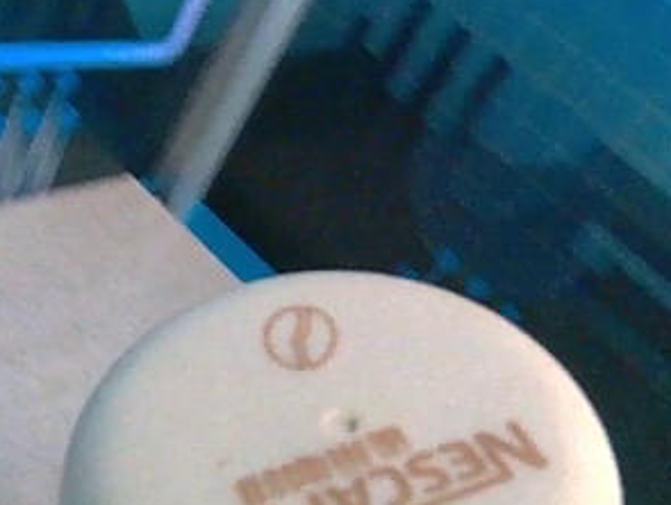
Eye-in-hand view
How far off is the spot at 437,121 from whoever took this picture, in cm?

77.0 centimetres.

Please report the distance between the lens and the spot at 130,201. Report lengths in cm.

84.7 centimetres.

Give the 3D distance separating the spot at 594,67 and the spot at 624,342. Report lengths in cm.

22.3 centimetres.

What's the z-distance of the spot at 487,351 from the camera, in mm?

61 millimetres.

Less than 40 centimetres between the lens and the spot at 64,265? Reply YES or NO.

NO.

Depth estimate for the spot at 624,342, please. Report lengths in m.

0.728 metres.

